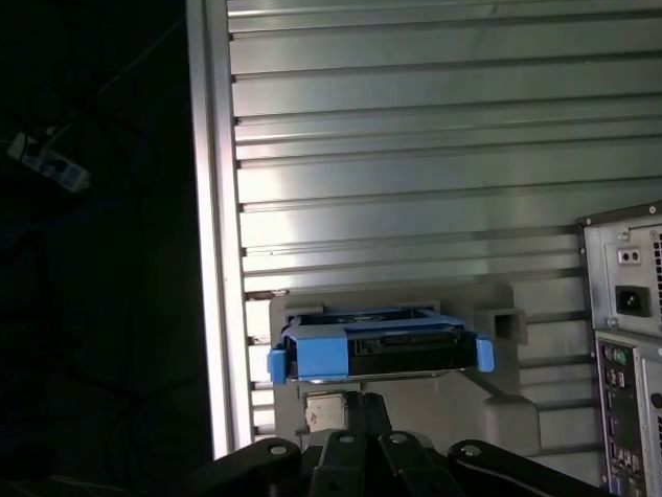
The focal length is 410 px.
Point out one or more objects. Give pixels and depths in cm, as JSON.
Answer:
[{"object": "disk", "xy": [379, 348], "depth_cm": 21.7}, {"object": "grey holder", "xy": [489, 400], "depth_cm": 23.5}]

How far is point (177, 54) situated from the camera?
4.052ft

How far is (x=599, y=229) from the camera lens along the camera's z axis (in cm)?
36.6

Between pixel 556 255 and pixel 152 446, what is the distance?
1.214m

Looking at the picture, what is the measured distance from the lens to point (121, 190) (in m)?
1.204

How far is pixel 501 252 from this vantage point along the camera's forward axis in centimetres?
37.9

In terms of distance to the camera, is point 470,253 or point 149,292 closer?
point 470,253

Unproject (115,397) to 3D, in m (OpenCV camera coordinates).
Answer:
(-0.620, 0.427, 1.175)

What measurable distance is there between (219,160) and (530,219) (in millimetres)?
292

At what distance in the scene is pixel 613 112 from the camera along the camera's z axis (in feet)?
1.275

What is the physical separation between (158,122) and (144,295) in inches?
20.04

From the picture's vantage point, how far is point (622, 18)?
1.293 ft

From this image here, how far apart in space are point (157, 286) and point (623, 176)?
113.6 centimetres

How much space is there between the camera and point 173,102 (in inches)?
48.26

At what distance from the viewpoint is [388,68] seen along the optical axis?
386 mm

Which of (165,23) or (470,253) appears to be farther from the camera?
(165,23)

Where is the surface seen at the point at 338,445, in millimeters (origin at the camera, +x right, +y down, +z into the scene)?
(2, 52, 108)
